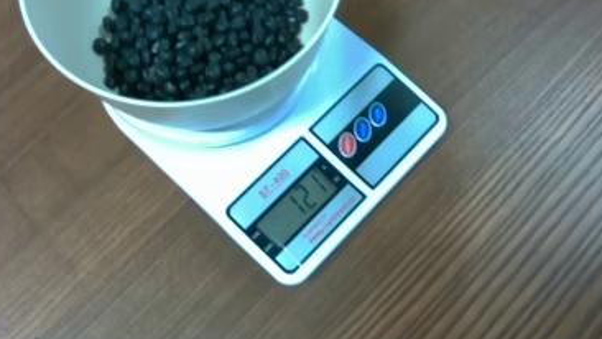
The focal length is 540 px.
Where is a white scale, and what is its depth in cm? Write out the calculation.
Location: (288, 175)
Edge pixels: (197, 201), (357, 36)
Span in pixels = √((357 - 197)² + (201 - 36)²) = 230 px
Physical span ≈ 15.0 cm
Distance = focal length · physical span / span in pixels = 540 · 15.0 / 230 = 35.2 cm
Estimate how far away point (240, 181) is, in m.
0.323
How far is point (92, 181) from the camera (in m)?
0.346
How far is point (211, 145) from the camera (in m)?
0.323
